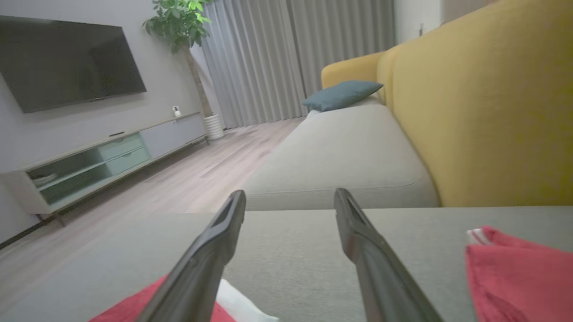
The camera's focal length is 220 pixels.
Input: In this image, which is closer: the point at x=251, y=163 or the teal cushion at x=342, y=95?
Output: The teal cushion at x=342, y=95.
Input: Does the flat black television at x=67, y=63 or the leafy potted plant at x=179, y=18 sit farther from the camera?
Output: The leafy potted plant.
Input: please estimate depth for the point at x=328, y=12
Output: 3.06 meters.
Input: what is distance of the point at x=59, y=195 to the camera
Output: 1.67 meters.
